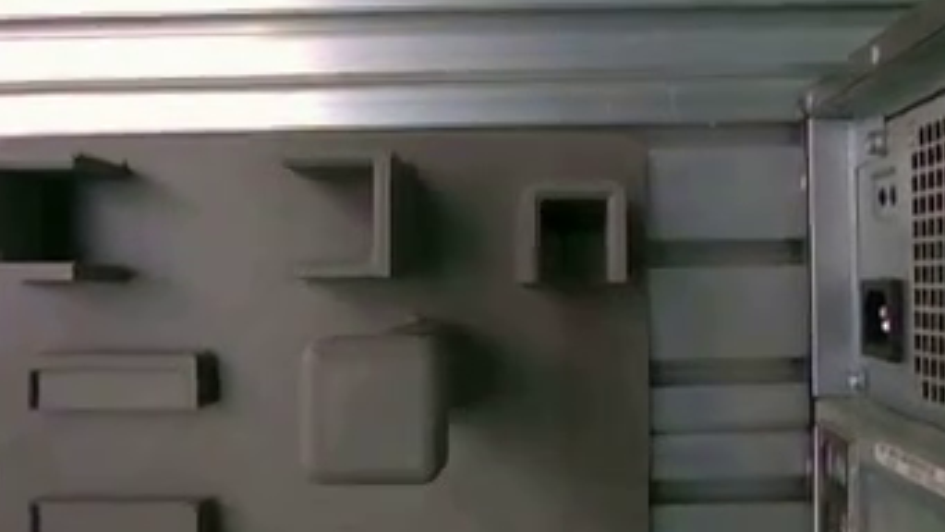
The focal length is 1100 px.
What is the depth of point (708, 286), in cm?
36.9
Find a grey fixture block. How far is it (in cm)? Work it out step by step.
Position in the image: (569, 220)
Endpoints: (516, 234), (627, 234)
Span in the image = 627 - 516 = 111 px
True span ~ 3.3 cm
Depth = focal length * true span / span in the image = 1100 * 3.3 / 111 = 32.7 cm
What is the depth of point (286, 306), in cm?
36.0
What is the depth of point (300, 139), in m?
0.363
